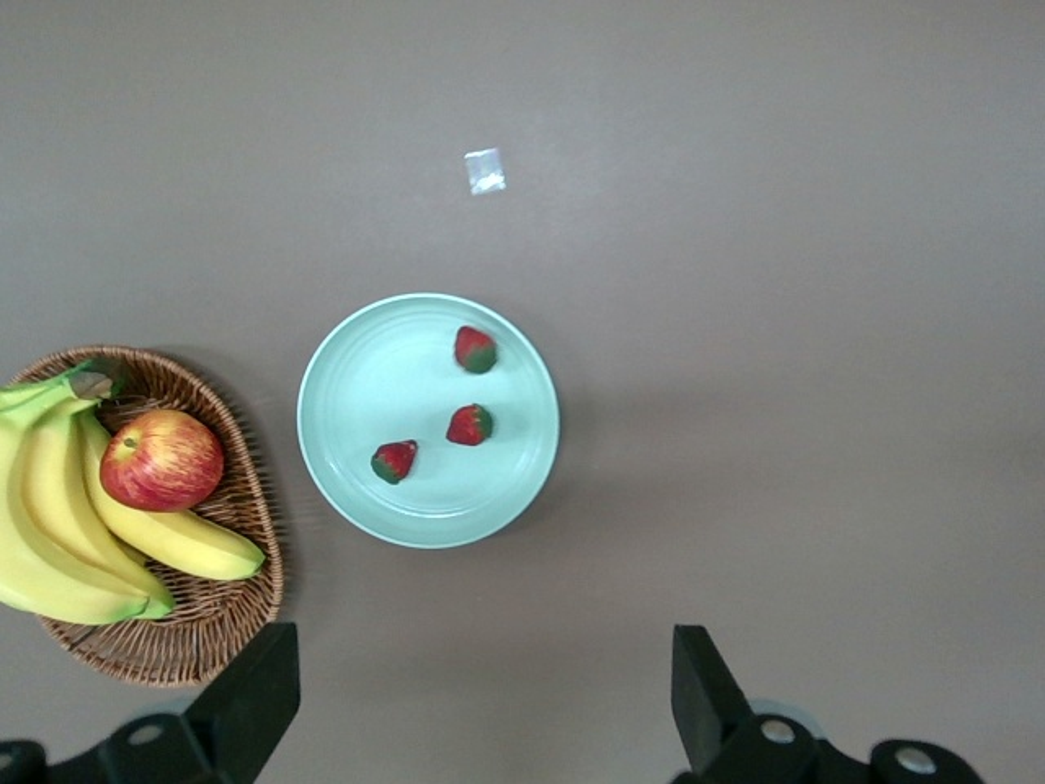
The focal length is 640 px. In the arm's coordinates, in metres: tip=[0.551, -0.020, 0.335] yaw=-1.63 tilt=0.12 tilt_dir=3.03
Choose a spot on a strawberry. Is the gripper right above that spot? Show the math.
Strawberry: at (469, 428)
Going straight down, the gripper lands at: (516, 391)
Error right in the picture ≈ -0.035 m
Error up in the picture ≈ -0.021 m
Picture right, in the arm's axes = (cos(yaw), sin(yaw)) = (cos(-1.63), sin(-1.63)) = (-0.059, -0.998)
Picture up, in the arm's axes = (-sin(yaw), cos(yaw)) = (0.998, -0.059)
Move = error right · picture right + error up · picture up = -0.035 · (-0.059, -0.998) + (-0.021) · (0.998, -0.059) = (-0.019, 0.036) m
Goal = tip + move = (0.551, -0.020) + (-0.019, 0.036) = (0.532, 0.016) m
Length of the move = √((-0.019)² + 0.036²) = 0.041 m
Lined up (within 0.02 m)? 0.041 ≥ 0.02, so no
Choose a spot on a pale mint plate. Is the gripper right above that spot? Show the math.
Pale mint plate: at (382, 383)
Going straight down, the gripper lands at: (516, 391)
Error right in the picture ≈ -0.104 m
Error up in the picture ≈ 0.008 m
Picture right, in the arm's axes = (cos(yaw), sin(yaw)) = (cos(-1.63), sin(-1.63)) = (-0.059, -0.998)
Picture up, in the arm's axes = (-sin(yaw), cos(yaw)) = (0.998, -0.059)
Move = error right · picture right + error up · picture up = -0.104 · (-0.059, -0.998) + 0.008 · (0.998, -0.059) = (0.014, 0.103) m
Goal = tip + move = (0.551, -0.020) + (0.014, 0.103) = (0.565, 0.083) m
Length of the move = √(0.014² + 0.103²) = 0.104 m
Lined up (within 0.02 m)? 0.104 ≥ 0.02, so no
